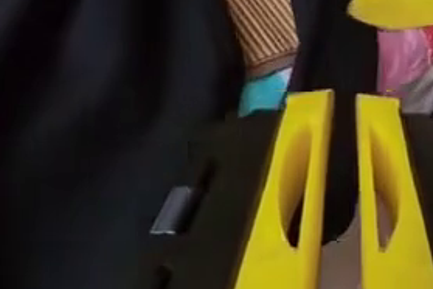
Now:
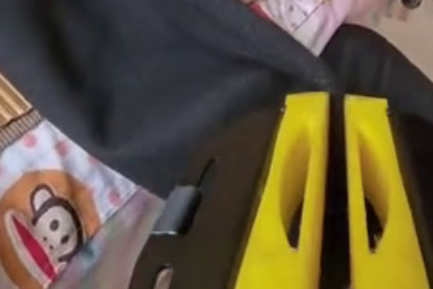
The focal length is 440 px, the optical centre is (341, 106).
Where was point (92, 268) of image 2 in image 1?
hidden
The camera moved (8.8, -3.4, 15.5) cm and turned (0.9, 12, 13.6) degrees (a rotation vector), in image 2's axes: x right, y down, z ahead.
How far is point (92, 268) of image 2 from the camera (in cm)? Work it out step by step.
Same point in image 1: hidden, so can't triangulate
Depth ≈ 27.3 cm
